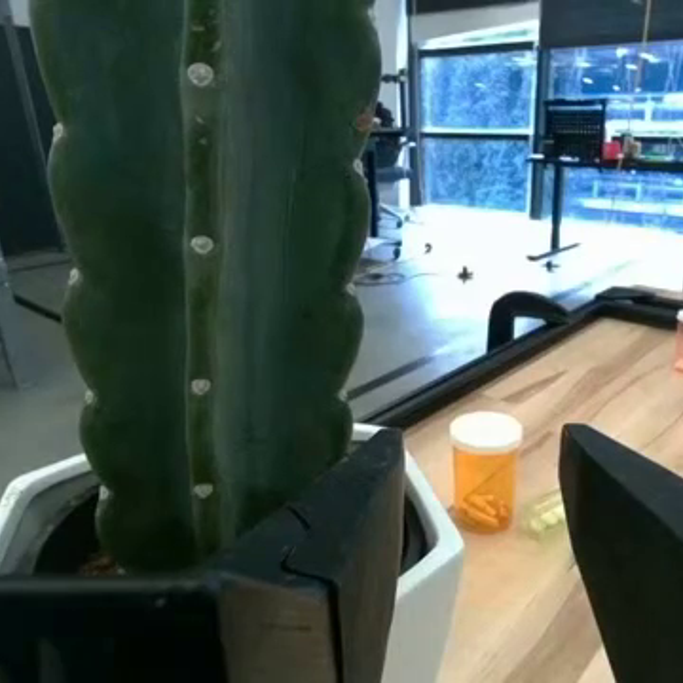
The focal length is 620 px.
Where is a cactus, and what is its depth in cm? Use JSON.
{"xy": [213, 92], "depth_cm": 10.9}
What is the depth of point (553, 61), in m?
4.35
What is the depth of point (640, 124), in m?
4.09
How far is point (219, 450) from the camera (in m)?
0.14
